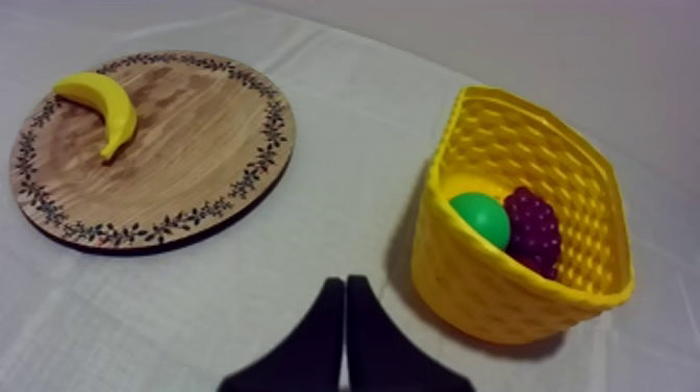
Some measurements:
Question: Okay, how far behind the spot at pixel (143, 325) does the spot at pixel (517, 252) sit? Give it in cm.
Answer: around 9.4 centimetres

Question: quick q: the spot at pixel (428, 33) farther from cam than the spot at pixel (580, 238)? (Y/N)
Answer: Y

Question: Which of the two, the spot at pixel (316, 53) or the spot at pixel (403, 301), is further from the camera?
Answer: the spot at pixel (316, 53)

Question: From the camera's point of view, is the spot at pixel (231, 187) more than 10 centimetres away? (Y/N)
Answer: Y

